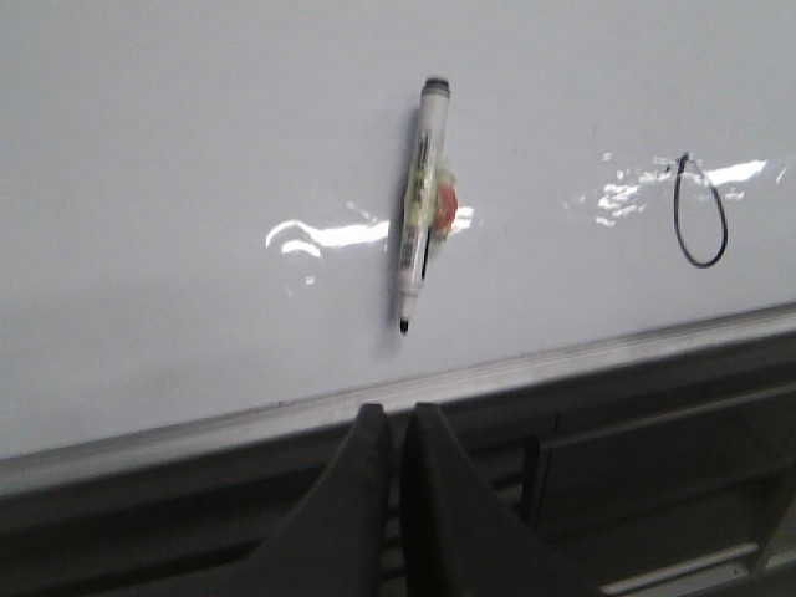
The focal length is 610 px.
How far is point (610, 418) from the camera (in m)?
0.45
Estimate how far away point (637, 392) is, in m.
0.43
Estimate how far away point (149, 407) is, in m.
0.30
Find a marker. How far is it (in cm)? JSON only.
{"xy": [435, 96], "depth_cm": 32.0}
